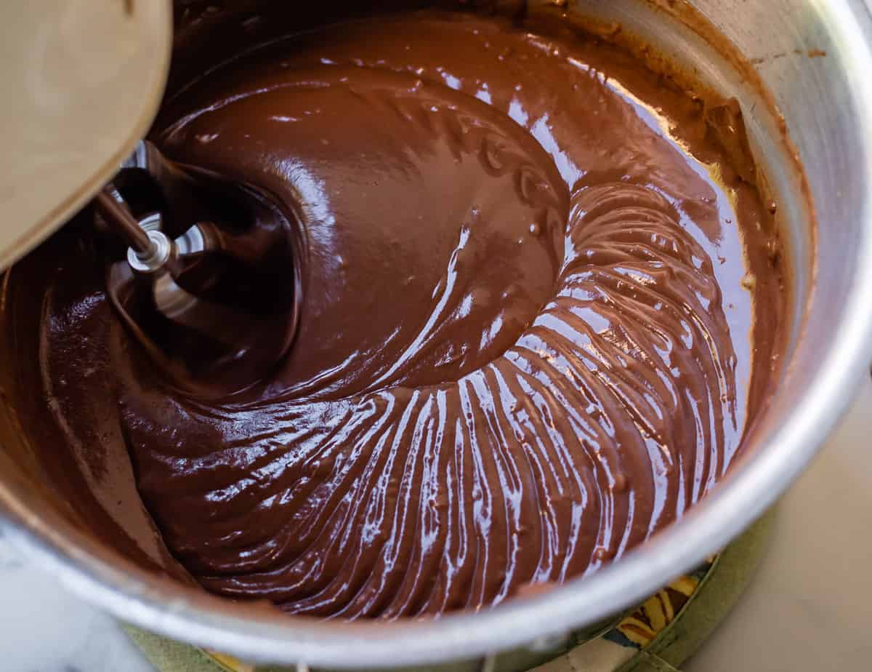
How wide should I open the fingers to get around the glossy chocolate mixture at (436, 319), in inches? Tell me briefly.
The real-world width of the glossy chocolate mixture at (436, 319) is close to 7.5 in.

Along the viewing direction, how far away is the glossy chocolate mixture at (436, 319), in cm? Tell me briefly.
From the lens, the glossy chocolate mixture at (436, 319) is about 27.4 cm away.

